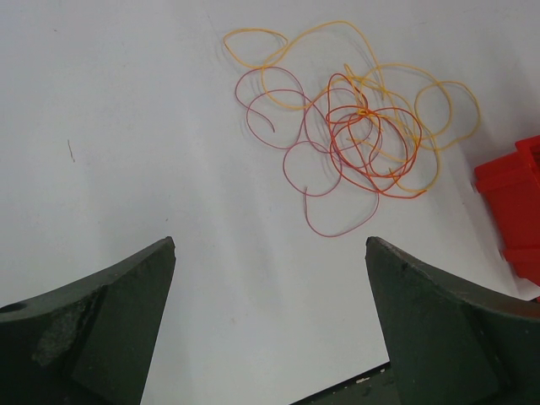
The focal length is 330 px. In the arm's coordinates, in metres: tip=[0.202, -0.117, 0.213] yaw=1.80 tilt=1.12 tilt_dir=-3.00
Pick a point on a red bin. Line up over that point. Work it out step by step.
Red bin: pixel (509, 180)
Where the gripper would land: (239, 265)
Offset right in the image ≈ 0.298 m
Offset up in the image ≈ 0.091 m
Image right, in the arm's axes = (cos(yaw), sin(yaw)) = (cos(1.80), sin(1.80)) = (-0.227, 0.974)
Image up, in the arm's axes = (-sin(yaw), cos(yaw)) = (-0.974, -0.227)
Move = offset right × image right + offset up × image up = 0.298 × (-0.227, 0.974) + 0.091 × (-0.974, -0.227) = (-0.156, 0.270) m
Goal = tip + move = (0.202, -0.117) + (-0.156, 0.270) = (0.046, 0.153) m
Distance to move = √((-0.156)² + 0.270²) = 0.312 m
Lined up before the move (within 0.02 m)? 0.312 ≥ 0.02, so no
